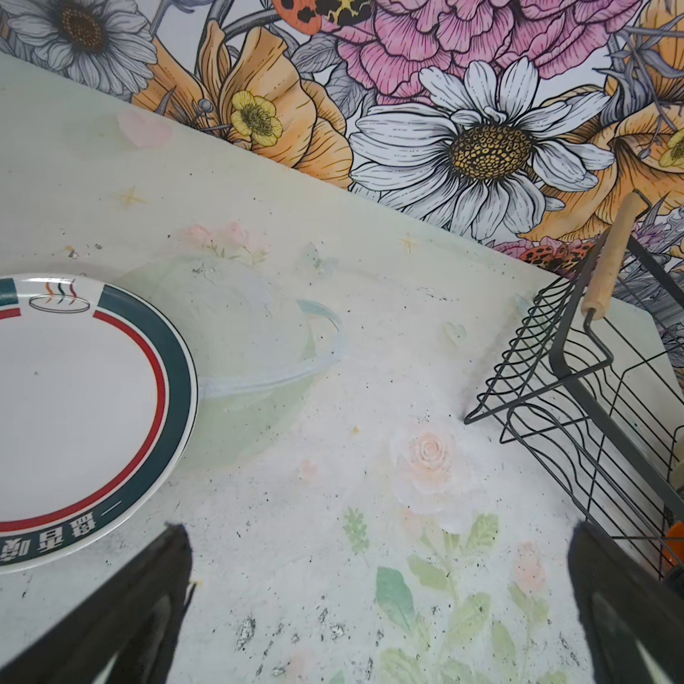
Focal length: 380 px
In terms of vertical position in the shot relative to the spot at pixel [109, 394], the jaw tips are further down.
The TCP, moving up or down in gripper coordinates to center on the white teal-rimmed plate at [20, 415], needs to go 2.8 inches down.
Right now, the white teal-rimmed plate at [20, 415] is 11.0 inches from the gripper tips.
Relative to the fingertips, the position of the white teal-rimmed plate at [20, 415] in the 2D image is higher.
